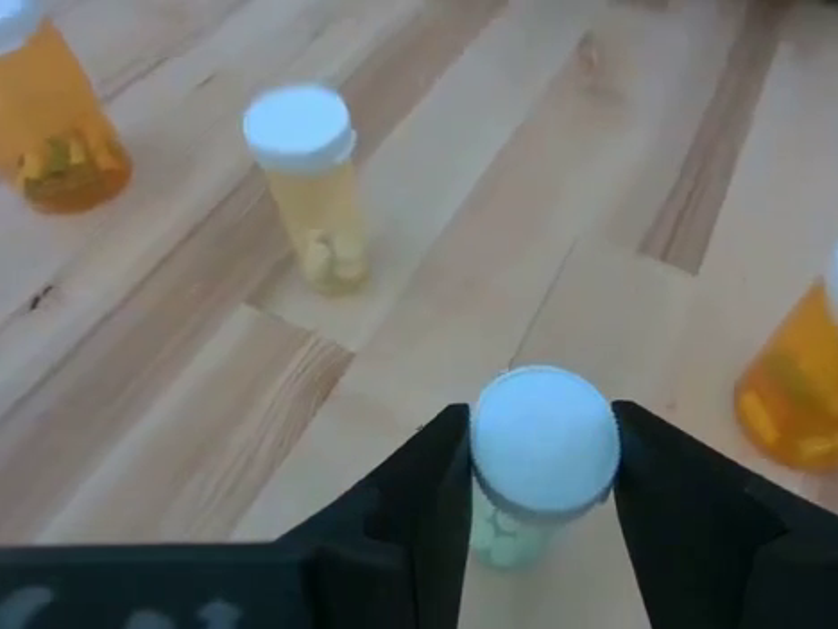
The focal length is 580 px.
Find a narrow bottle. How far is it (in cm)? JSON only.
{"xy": [298, 124], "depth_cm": 14.5}
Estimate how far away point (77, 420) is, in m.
0.168
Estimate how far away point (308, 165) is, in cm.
14.5
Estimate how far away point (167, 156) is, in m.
0.227
